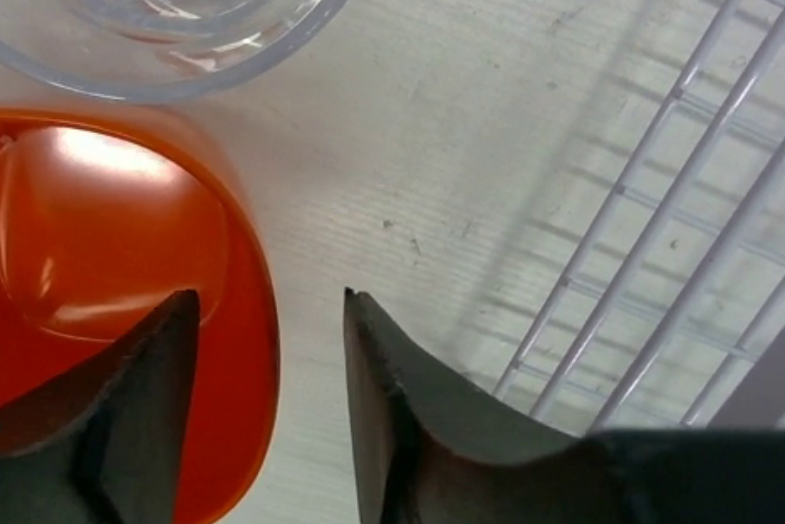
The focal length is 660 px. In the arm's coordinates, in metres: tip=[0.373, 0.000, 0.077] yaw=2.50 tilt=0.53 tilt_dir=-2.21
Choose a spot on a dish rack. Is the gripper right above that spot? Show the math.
Dish rack: at (728, 345)
Going straight down, the gripper lands at: (272, 240)
Offset right in the image ~ 0.161 m
Offset up in the image ~ -0.038 m
Image right, in the arm's axes = (cos(yaw), sin(yaw)) = (cos(2.50), sin(2.50)) = (-0.801, 0.598)
Image up, in the arm's axes = (-sin(yaw), cos(yaw)) = (-0.598, -0.801)
Move = offset right * image right + offset up * image up = 0.161 * (-0.801, 0.598) + (-0.038) * (-0.598, -0.801) = (-0.106, 0.127) m
Goal = tip + move = (0.373, 0.000) + (-0.106, 0.127) = (0.267, 0.127) m
Distance to move = sqrt((-0.106)**2 + 0.127**2) = 0.165 m
Lined up (within 0.02 m)? 0.165 >= 0.02, so no
